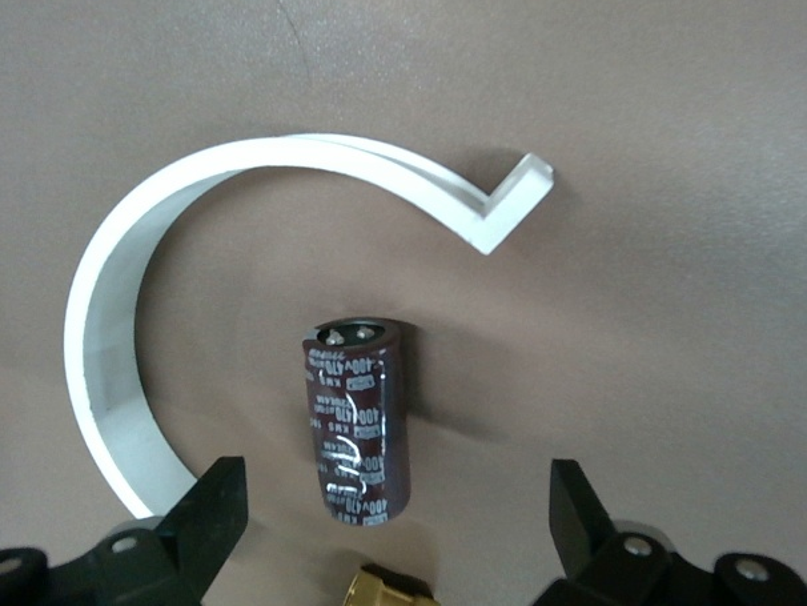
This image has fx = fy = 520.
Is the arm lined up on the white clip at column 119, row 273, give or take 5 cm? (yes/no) No.
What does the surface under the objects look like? A plain, smooth greyish-brown surface
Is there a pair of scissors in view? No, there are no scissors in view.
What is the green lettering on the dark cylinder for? The lettering is white, not green; it includes markings such as 400V.
